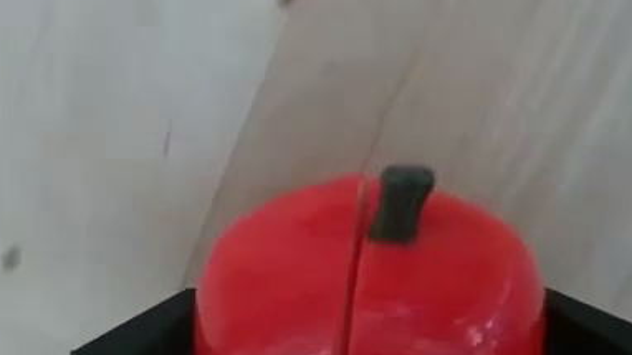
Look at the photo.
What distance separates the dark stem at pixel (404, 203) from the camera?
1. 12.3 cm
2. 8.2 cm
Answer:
2. 8.2 cm
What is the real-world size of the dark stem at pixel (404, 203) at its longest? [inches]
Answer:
0.5 in.
